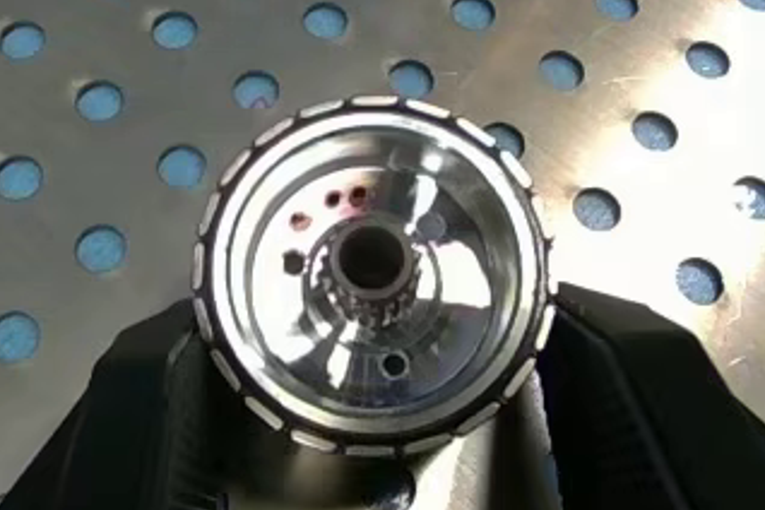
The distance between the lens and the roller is 10cm.
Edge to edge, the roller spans 4cm.
